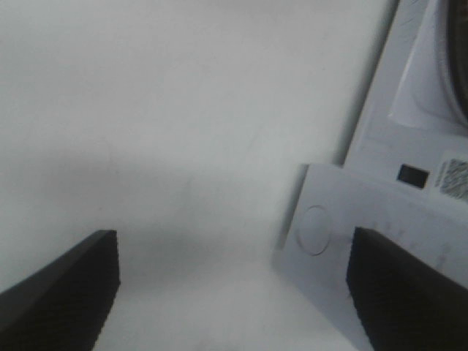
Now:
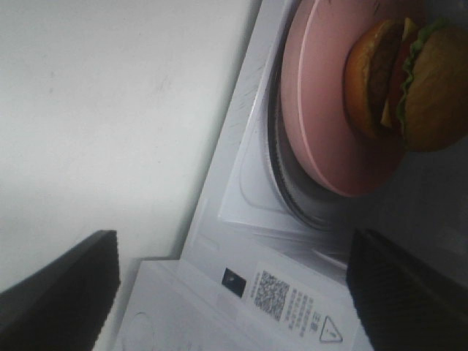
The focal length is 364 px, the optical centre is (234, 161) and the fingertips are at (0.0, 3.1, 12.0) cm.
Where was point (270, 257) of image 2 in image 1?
[459, 145]
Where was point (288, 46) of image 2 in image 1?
out of view
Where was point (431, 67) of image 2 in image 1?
out of view
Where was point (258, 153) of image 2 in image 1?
[432, 53]
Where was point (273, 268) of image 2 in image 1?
[464, 154]
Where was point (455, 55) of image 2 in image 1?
out of view
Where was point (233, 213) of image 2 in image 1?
[404, 116]
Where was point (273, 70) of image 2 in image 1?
out of view
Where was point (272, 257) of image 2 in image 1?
[462, 145]
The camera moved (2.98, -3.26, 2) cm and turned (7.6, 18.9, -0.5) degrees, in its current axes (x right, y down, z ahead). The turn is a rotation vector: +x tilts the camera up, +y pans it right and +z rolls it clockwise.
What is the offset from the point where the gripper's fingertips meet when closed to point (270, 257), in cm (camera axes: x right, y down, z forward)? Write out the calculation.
Same point in image 1: (459, 145)
Lens distortion: small
Without the rotation = (459, 145) rotated by (-7.6, -18.9, 0.5) degrees = (317, 194)
Parallax in y = 194 - 257 = -63 px
Pixels from centre = 194 - 161 = 33 px
Depth = (focal length * move down - pixels from centre * move ahead) / parallax = (364 * (-3.26) - 33 * 2) / (-63) = (-1186.64 - 66) / (-63) = -1252.64 / (-63) = 19.9 cm
Right of the camera = (x - centre x) * depth / focal length = (270 - 234) * 19.9 / 364 = 2.0 cm
Down from the camera = (y - centre y) * depth / focal length = (257 - 161) * 19.9 / 364 = 5.2 cm
From the fingertips = (right, down, depth) - fingertips = (2.0, 5.2, 19.9) - (0.0, 3.1, 12.0) = (2.0, 2.1, 7.9) cm
Between the fingers? no
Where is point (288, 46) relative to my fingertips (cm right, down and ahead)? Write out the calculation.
Same point in image 1: out of view, so can't triangulate
Depth by eye ≈ 25.7 cm
Right of the camera = (x - centre x) * depth / focal length = (288 - 234) * 25.7 / 364 = 3.8 cm
Down from the camera = (y - centre y) * depth / focal length = (46 - 161) * 25.7 / 364 = -8.1 cm
From the fingertips = (right, down, depth) - fingertips = (3.8, -8.1, 25.7) - (0.0, 3.1, 12.0) = (3.8, -11.2, 13.7) cm
Between the fingers? no
